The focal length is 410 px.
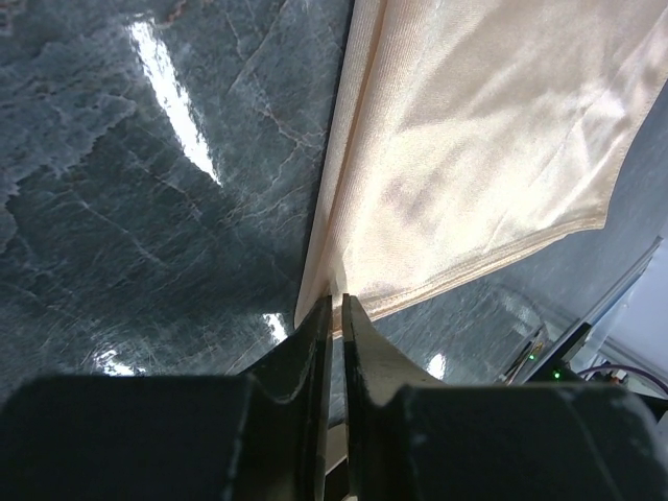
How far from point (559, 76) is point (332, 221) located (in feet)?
0.418

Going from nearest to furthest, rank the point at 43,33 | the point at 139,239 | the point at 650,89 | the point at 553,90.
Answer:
1. the point at 43,33
2. the point at 139,239
3. the point at 553,90
4. the point at 650,89

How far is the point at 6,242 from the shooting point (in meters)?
0.078

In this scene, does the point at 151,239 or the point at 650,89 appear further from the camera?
the point at 650,89

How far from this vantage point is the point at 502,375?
1.361ft

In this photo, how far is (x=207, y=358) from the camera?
0.129m

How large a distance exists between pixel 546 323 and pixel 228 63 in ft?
1.395

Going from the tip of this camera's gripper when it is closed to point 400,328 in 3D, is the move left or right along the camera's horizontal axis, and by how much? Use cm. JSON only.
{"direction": "right", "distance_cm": 3.2}

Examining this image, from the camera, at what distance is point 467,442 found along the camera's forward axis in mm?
31

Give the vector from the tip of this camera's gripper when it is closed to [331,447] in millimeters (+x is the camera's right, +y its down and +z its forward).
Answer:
(-3, 79, 55)

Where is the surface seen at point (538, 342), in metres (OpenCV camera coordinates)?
(0.211, 0.097, 0.434)

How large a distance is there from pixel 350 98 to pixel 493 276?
17.7 centimetres

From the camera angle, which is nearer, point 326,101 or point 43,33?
point 43,33

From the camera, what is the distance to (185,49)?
0.263 ft

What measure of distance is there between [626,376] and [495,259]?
0.780 m

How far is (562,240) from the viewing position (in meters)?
0.304

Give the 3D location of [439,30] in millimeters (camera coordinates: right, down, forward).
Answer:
(29, -65, 118)

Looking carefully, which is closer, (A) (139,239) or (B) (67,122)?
(B) (67,122)

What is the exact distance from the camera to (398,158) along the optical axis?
0.135 m

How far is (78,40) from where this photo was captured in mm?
69

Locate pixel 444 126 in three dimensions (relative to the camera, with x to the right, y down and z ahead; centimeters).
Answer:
(3.6, -4.4, 14.2)

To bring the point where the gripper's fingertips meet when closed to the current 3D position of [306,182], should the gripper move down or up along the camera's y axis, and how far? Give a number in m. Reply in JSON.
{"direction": "up", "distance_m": 0.039}

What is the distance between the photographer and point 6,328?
0.086 metres

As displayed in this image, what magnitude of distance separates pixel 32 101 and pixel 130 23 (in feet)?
0.071

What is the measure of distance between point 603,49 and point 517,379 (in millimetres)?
380

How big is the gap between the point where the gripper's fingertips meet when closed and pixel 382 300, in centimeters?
3.0

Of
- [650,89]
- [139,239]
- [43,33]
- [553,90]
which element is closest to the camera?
[43,33]
